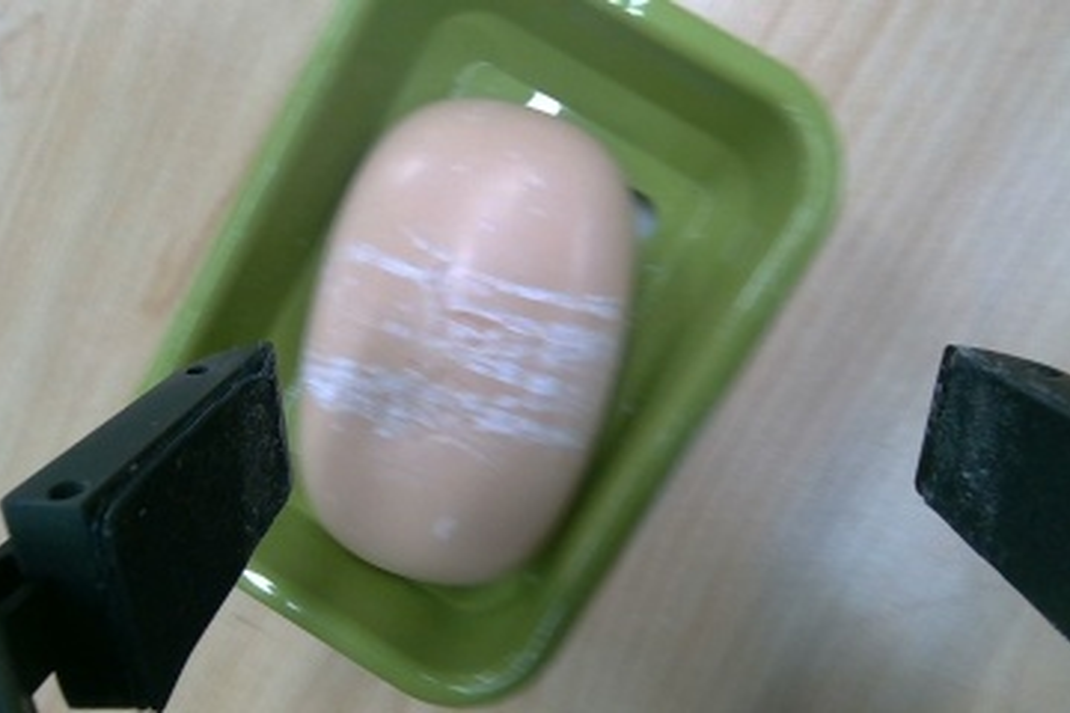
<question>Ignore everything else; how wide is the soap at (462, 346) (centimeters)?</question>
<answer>Approx. 5.6 cm</answer>
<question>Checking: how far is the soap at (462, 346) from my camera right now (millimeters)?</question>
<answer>Approx. 112 mm</answer>
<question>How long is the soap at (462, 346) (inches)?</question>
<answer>Approx. 3.5 in</answer>
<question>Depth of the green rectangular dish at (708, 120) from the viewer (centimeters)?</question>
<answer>Approx. 11.9 cm</answer>
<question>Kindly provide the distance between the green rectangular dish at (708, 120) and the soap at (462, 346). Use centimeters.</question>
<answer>Approx. 6.2 cm</answer>
